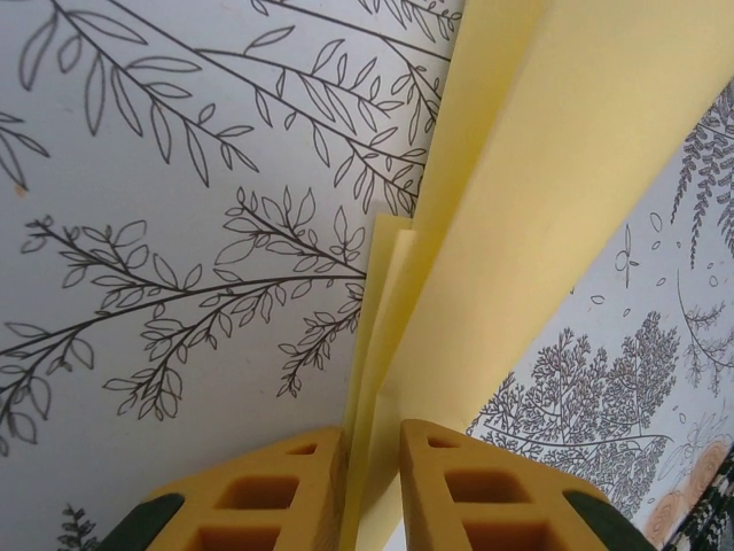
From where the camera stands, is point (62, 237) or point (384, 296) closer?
point (62, 237)

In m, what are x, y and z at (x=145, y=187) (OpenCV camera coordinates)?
(-0.032, -0.013, 0.065)

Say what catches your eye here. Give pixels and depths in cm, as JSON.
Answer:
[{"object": "paper plane", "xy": [551, 172], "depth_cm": 8.8}]

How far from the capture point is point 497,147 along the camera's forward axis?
8.3 centimetres

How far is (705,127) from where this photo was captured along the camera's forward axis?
150 mm

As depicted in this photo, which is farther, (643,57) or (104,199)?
(643,57)

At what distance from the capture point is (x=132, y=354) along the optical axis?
69 mm

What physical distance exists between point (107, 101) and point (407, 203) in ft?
0.177

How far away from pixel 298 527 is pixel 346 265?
45mm

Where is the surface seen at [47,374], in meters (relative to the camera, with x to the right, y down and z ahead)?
(-0.045, 0.014, 0.064)

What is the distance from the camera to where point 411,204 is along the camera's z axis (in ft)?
0.300

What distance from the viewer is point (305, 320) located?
84 millimetres

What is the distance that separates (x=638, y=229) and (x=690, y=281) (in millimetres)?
49

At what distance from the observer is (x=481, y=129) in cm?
8.3

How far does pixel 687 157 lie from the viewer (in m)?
0.148

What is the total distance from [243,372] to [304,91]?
4.9 cm

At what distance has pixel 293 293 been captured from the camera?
0.081 m

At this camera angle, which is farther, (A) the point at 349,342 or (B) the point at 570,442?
(B) the point at 570,442
